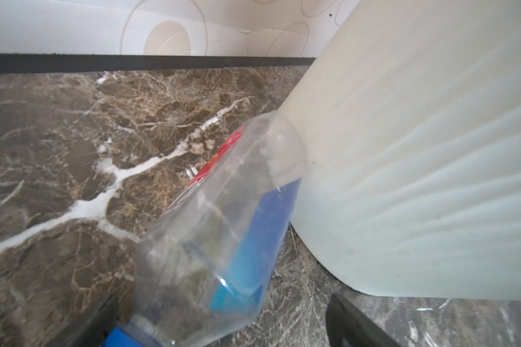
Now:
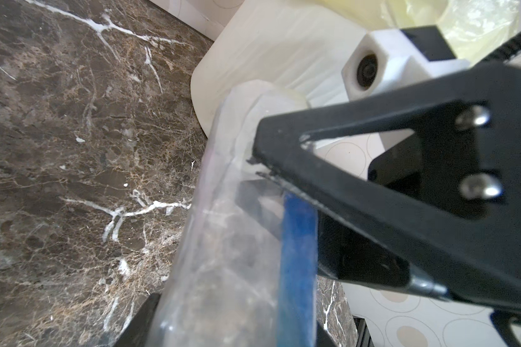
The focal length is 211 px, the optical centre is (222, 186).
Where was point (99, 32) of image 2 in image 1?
[102, 217]
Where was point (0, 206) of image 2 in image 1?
out of view
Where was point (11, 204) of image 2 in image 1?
out of view
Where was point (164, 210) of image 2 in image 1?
out of view
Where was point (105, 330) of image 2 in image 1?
out of view
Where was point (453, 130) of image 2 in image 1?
moved
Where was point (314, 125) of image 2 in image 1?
moved
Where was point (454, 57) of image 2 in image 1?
out of view
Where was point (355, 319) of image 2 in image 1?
out of view
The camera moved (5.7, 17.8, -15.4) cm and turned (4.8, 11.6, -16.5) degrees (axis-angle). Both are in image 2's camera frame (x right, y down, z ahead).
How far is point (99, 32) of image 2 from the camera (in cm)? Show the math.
In image 1: (102, 217)
Lens distortion: small, but non-square pixels can throw off triangulation
Estimated depth ≈ 25.6 cm
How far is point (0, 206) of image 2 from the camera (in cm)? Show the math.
In image 1: out of view, so can't triangulate
Estimated depth ≈ 15.1 cm
